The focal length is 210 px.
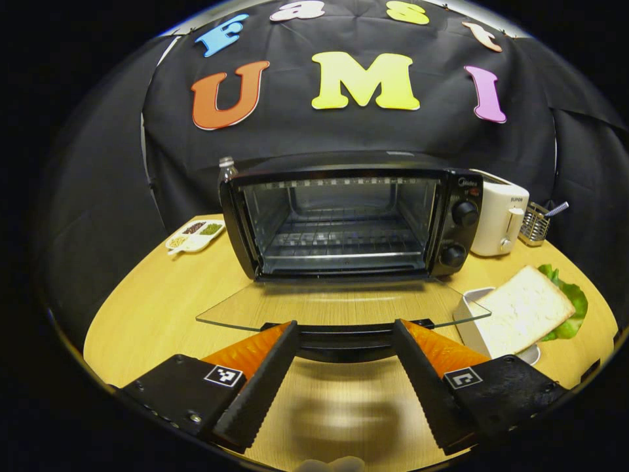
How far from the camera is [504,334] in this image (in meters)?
0.127

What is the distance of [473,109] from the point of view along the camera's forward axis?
16.58 inches

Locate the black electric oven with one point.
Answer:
[347, 219]

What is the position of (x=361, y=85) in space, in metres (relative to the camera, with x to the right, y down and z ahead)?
(0.116, -0.538, 0.483)

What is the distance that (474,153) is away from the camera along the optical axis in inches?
19.85

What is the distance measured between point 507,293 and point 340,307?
22.9cm

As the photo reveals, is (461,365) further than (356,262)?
No

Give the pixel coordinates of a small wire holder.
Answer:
(534, 224)

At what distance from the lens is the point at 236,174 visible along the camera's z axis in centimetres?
25.2

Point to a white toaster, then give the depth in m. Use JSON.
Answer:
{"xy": [498, 219], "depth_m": 0.262}

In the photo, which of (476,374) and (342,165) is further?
(342,165)

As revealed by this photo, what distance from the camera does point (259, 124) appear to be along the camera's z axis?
1.840ft

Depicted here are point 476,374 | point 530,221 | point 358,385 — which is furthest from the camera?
point 530,221

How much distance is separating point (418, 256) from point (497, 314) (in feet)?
0.503

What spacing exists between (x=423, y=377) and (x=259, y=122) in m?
0.729

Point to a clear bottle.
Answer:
[226,167]

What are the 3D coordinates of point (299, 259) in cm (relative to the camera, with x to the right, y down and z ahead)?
(-2.3, 4.2, 32.1)

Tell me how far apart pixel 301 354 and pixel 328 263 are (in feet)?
0.586

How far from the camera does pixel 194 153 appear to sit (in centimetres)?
60.8

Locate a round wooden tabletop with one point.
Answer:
(157, 308)

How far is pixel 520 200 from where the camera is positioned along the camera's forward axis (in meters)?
0.232

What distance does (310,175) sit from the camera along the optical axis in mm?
225

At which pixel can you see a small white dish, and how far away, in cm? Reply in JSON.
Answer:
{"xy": [475, 321], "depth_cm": 16.0}
